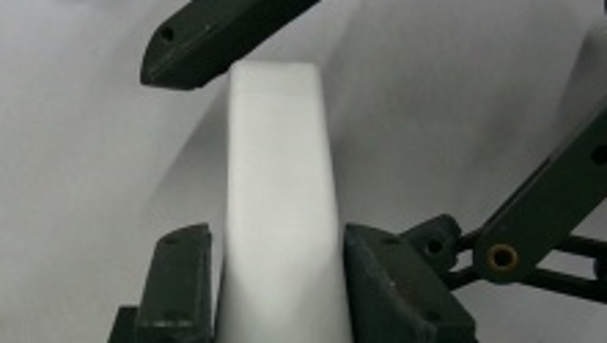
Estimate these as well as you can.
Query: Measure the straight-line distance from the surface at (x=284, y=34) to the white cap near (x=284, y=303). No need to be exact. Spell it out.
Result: Twelve centimetres
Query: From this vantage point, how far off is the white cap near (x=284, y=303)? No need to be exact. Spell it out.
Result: Eight centimetres
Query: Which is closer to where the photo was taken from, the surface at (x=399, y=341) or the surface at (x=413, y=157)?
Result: The surface at (x=399, y=341)
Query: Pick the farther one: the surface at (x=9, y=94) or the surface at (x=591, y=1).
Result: The surface at (x=591, y=1)
